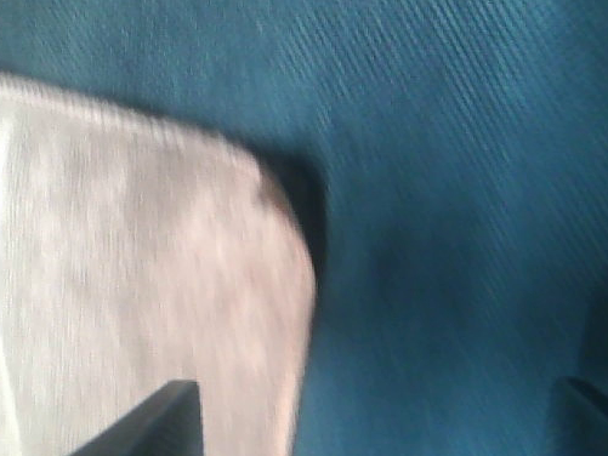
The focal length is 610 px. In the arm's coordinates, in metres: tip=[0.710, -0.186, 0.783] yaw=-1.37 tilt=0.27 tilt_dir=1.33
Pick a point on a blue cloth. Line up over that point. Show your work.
Blue cloth: pixel (556, 227)
Going straight down, the gripper lands at: (400, 362)
Gap right in the picture ≈ 0.034 m
Gap up in the picture ≈ 0.036 m
Picture right, in the arm's axes = (cos(yaw), sin(yaw)) = (cos(-1.37), sin(-1.37)) = (0.199, -0.980)
Picture up, in the arm's axes = (-sin(yaw), cos(yaw)) = (0.980, 0.199)
Move = gap right · picture right + gap up · picture up = 0.034 · (0.199, -0.980) + 0.036 · (0.980, 0.199) = (0.042, -0.026) m
Goal = tip + move = (0.710, -0.186) + (0.042, -0.026) = (0.752, -0.212) m
Distance to move = √(0.042² + (-0.026)²) = 0.049 m
Lined up before the move (within 0.02 m)? 0.049 ≥ 0.02, so no
